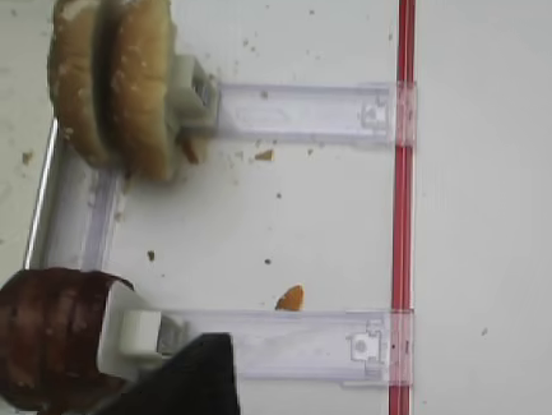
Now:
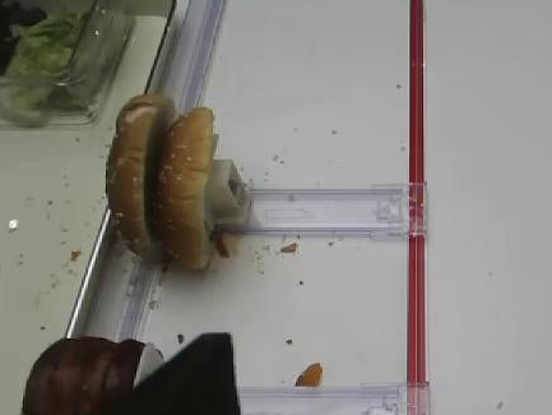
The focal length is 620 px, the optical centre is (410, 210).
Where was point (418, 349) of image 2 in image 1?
[404, 271]
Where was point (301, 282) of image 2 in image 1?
[279, 195]
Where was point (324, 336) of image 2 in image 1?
[305, 255]
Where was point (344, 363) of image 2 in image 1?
[327, 285]
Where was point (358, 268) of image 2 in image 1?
[341, 181]
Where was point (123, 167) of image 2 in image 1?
[65, 78]
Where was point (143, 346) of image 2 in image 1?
[111, 280]
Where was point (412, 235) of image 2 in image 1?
[399, 145]
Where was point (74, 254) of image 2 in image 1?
[25, 156]
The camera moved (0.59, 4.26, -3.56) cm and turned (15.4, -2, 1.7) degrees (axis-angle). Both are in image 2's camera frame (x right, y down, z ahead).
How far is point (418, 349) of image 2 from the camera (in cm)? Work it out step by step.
In image 1: (404, 271)
Lens distortion: small
Corrected for the turn = (404, 271) rotated by (-15.4, 2, -1.7) degrees = (431, 448)
Disparity in y = 448 − 349 = 99 px
Pixels from centre = 448 − 210 = 238 px
Depth = (focal length × move down − pixels from centre × move ahead) ÷ disparity = (620 × 4.26 − 238 × (-3.56)) ÷ 99 = (2641.2 − (-847.28)) ÷ 99 = 3488.48 ÷ 99 = 35.2 cm
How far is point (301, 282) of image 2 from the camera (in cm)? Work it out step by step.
In image 1: (279, 195)
Lens distortion: small
Corrected for the turn = (279, 195) rotated by (-15.4, 2, -1.7) degrees = (300, 368)
Disparity in y = 368 − 282 = 86 px
Pixels from centre = 368 − 210 = 158 px
Depth = (focal length × move down − pixels from centre × move ahead) ÷ disparity = (620 × 4.26 − 158 × (-3.56)) ÷ 86 = (2641.2 − (-562.48)) ÷ 86 = 3203.68 ÷ 86 = 37.3 cm
